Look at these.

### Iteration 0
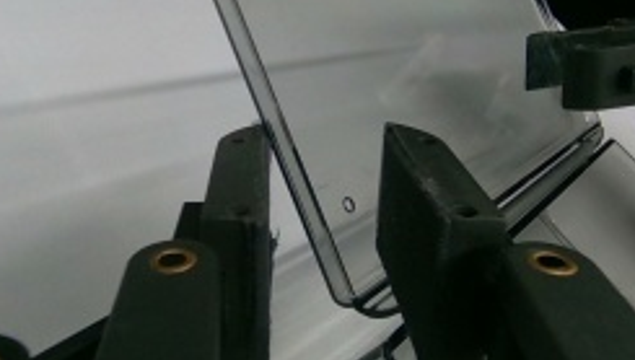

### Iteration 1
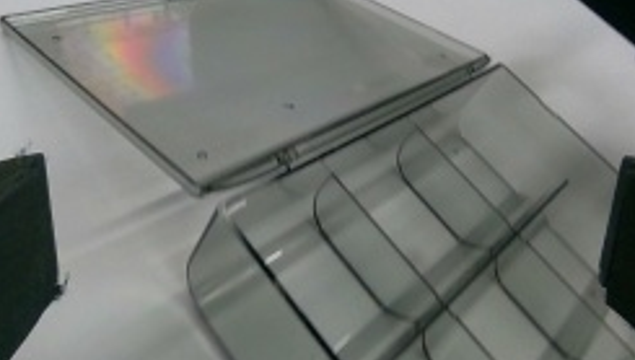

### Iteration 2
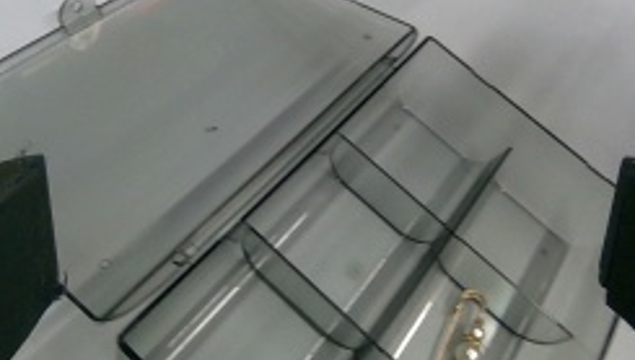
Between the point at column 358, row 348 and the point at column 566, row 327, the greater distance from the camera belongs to the point at column 566, row 327.
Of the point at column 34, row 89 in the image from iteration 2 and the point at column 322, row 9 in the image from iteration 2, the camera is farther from the point at column 322, row 9 in the image from iteration 2.
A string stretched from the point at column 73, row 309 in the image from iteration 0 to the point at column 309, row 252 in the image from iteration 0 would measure 6.9 centimeters.
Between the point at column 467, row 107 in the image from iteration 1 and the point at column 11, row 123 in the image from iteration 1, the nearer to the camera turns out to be the point at column 11, row 123 in the image from iteration 1.
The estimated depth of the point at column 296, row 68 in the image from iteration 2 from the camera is 27.7 centimeters.
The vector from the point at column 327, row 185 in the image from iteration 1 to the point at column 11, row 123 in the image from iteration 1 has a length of 12.4 centimeters.
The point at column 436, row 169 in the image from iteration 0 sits 8.9 centimeters from the camera.
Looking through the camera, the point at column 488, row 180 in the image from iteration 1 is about 29.0 centimeters away.
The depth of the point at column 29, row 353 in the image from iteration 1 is 15.1 centimeters.
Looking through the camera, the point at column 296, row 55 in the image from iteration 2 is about 28.1 centimeters away.
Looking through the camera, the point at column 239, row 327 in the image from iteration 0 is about 7.9 centimeters away.
